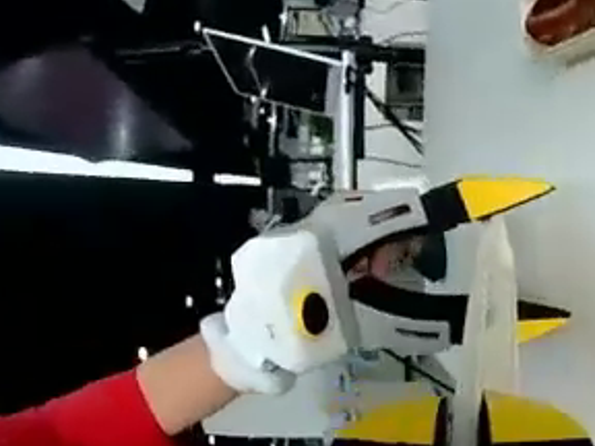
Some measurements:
Note to self: check how much farther the spot at <354, 143> is from the camera than the spot at <550, 228>.
A. 41.8 centimetres B. 13.0 centimetres C. 7.2 centimetres D. 23.3 centimetres
Answer:
A
The spot at <579, 197> vs the spot at <296, 129>, which is nearer the lens?
A. the spot at <296, 129> B. the spot at <579, 197>
Answer:
B
Looking from the camera, how much further away is the spot at <259, 155> than the spot at <412, 17>?
A. 744.5 centimetres B. 281.0 centimetres C. 457.4 centimetres D. 172.6 centimetres
Answer:
B
Please tell me the depth of the spot at <372, 221> as seen from the camera.
A. 24.0 centimetres B. 40.5 centimetres
Answer:
A
Kindly provide the distance between the spot at <412, 17> and the spot at <372, 221>.
A. 375.2 centimetres B. 187.8 centimetres C. 1497.3 centimetres D. 749.5 centimetres
Answer:
B
